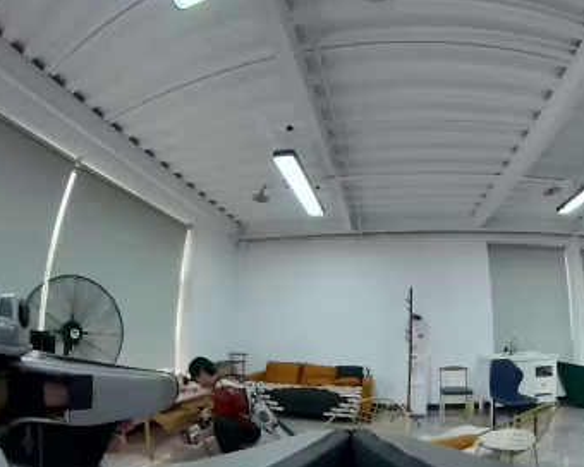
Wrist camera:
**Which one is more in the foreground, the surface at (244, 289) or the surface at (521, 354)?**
The surface at (521, 354)

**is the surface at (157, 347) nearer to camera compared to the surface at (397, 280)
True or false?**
True

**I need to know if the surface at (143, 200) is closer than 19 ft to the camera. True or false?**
True

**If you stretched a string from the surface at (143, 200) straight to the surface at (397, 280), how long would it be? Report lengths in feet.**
About 11.6 ft

